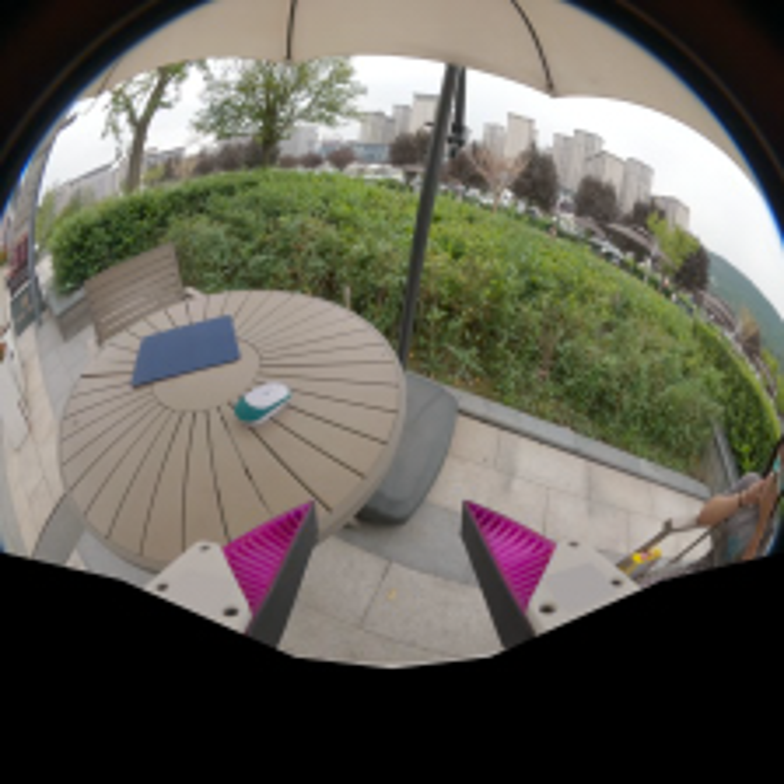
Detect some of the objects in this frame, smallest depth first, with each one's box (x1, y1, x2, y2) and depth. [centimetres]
teal and white mouse: [234, 382, 290, 427]; 43.7 cm
dark blue notebook: [133, 315, 238, 388]; 56.2 cm
gray umbrella base: [357, 374, 458, 525]; 144.4 cm

